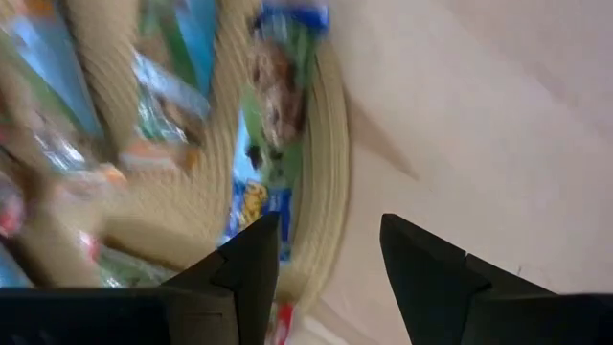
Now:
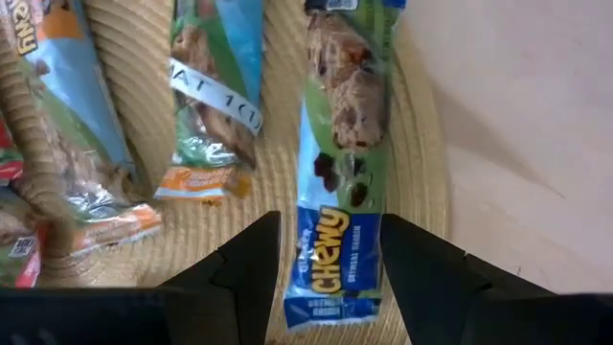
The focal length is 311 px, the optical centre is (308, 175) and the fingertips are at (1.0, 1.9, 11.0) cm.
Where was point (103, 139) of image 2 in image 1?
[76, 108]
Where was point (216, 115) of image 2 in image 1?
[171, 102]
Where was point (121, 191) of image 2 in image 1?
[90, 152]
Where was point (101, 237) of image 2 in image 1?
[73, 186]
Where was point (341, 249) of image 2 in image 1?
[260, 212]
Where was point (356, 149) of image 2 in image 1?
[277, 140]
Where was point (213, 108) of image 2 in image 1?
[169, 96]
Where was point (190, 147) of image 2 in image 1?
[149, 124]
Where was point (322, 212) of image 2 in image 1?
[248, 183]
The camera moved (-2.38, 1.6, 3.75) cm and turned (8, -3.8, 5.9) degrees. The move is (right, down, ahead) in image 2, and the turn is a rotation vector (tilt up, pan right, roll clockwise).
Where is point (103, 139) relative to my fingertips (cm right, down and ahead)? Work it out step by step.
Match in image 1: (76, 108)
Lens distortion: small
Corrected for the turn = (76, 108) rotated by (-8, 3.8, -5.9) degrees = (107, 176)
Parallax in y = 176 - 139 = 37 px
Pixels from centre = 176 - 175 = 1 px
Depth = (focal length × move down - pixels from centre × move ahead) / parallax = (311 × 1.6 - 1 × 3.75) / 37 = (497.6 - 3.75) / 37 = 493.85 / 37 = 13.3 cm
Right of the camera = (x - centre x) × depth / focal length = (103 - 308) × 13.3 / 311 = -8.8 cm
Down from the camera = (y - centre y) × depth / focal length = (139 - 175) × 13.3 / 311 = -1.5 cm
Offset = (right, down, depth) - fingertips = (-8.8, -1.5, 13.3) - (1.0, 1.9, 11.0) = (-9.8, -3.4, 2.3) cm
If I closed now, would that point be between the fingertips? no
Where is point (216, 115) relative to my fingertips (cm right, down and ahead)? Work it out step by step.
Match in image 1: (171, 102)
Lens distortion: small
Corrected for the turn = (171, 102) rotated by (-8, 3.8, -5.9) degrees = (193, 161)
Parallax in y = 161 - 115 = 46 px
Pixels from centre = 161 - 175 = -14 px
Depth = (focal length × move down - pixels from centre × move ahead) / parallax = (311 × 1.6 - (-14) × 3.75) / 46 = (497.6 - (-52.5)) / 46 = 550.1 / 46 = 12.0 cm
Right of the camera = (x - centre x) × depth / focal length = (216 - 308) × 12.0 / 311 = -3.5 cm
Down from the camera = (y - centre y) × depth / focal length = (115 - 175) × 12.0 / 311 = -2.3 cm
Offset = (right, down, depth) - fingertips = (-3.5, -2.3, 12.0) - (1.0, 1.9, 11.0) = (-4.5, -4.2, 1.0) cm
If I closed now, would that point be between the fingertips? no
